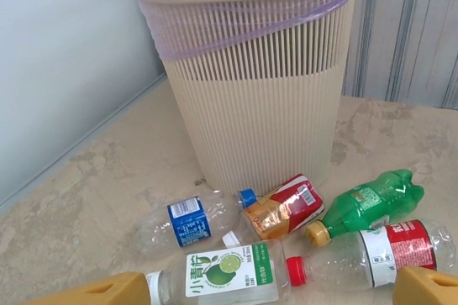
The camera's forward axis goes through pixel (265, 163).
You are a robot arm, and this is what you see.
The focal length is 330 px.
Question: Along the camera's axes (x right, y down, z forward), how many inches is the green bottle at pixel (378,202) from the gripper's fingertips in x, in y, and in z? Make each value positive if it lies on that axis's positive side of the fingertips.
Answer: (5.3, 0.5, 11.8)

